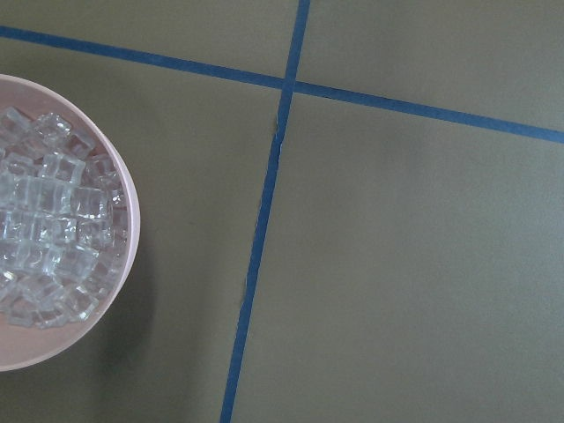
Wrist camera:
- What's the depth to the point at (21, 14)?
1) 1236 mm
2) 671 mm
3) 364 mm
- 3
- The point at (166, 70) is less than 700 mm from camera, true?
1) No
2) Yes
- 2
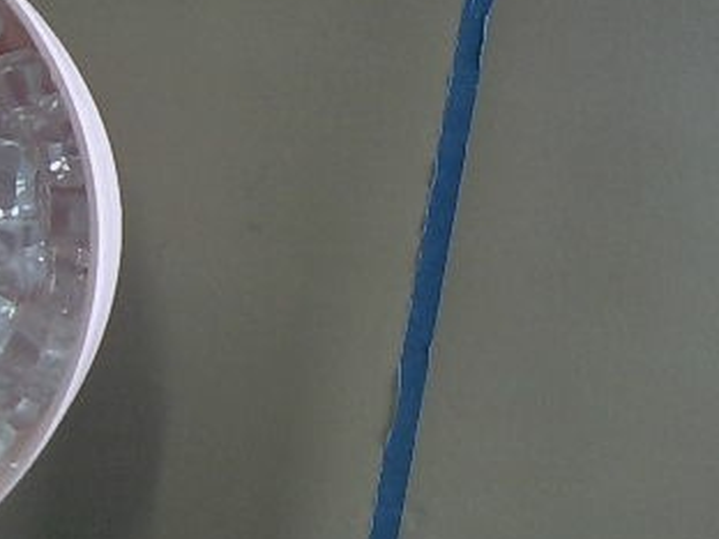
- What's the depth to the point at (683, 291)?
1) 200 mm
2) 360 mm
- 2
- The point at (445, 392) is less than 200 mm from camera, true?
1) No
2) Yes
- 1
